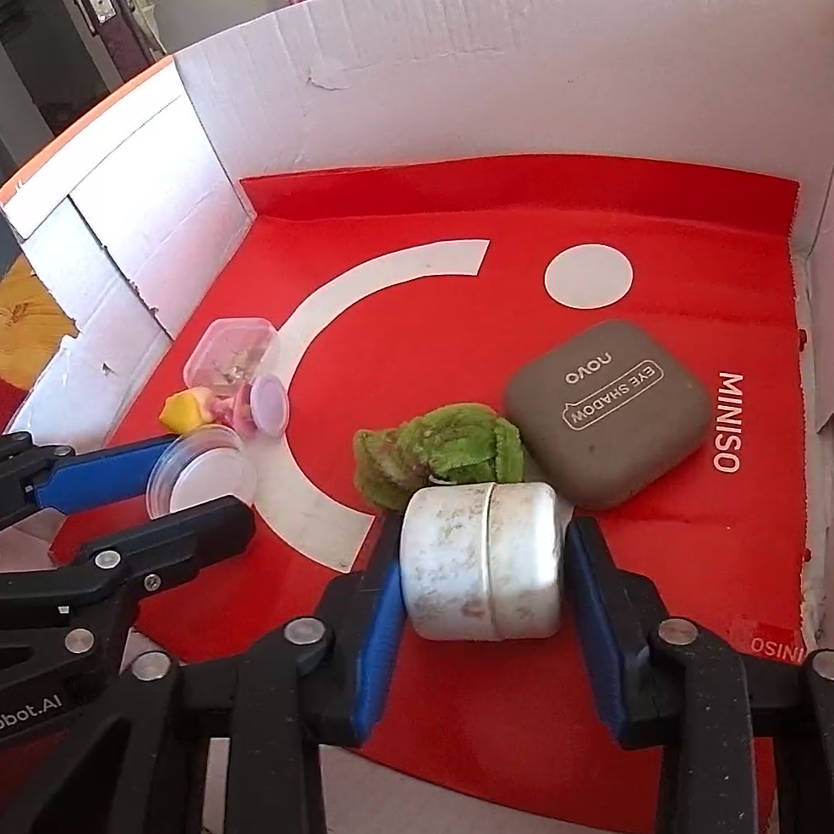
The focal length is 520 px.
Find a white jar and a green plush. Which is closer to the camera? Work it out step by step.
White jar: pixel (479, 547), depth ≈ 10.0 cm
Green plush: pixel (455, 444), depth ≈ 12.5 cm
Comparison: 10.0 < 12.5
Closer to the camera: white jar
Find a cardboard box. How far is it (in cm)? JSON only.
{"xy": [657, 47], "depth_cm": 13.6}
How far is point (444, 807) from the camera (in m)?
0.093
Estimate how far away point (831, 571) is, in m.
0.108
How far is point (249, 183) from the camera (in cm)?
23.0
